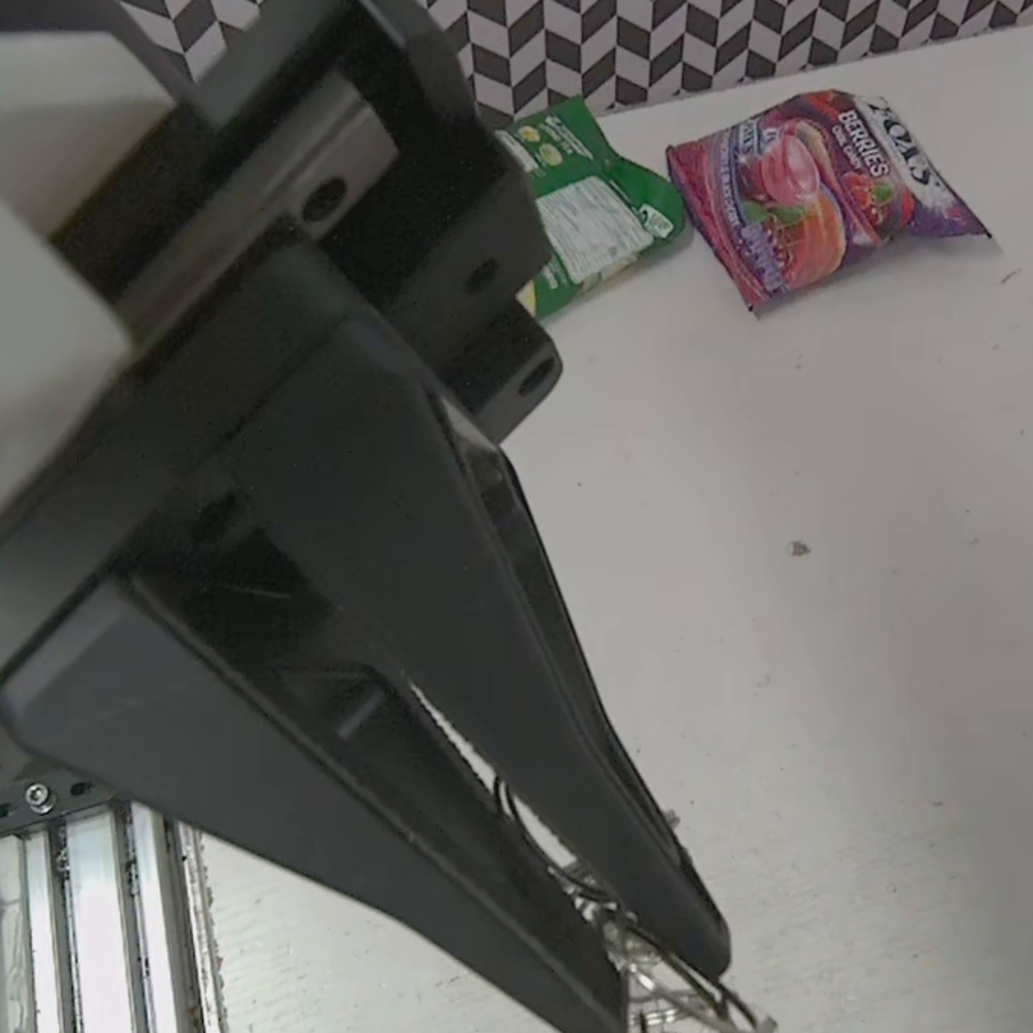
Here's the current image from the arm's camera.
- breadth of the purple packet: 15.3 centimetres
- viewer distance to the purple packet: 61.0 centimetres
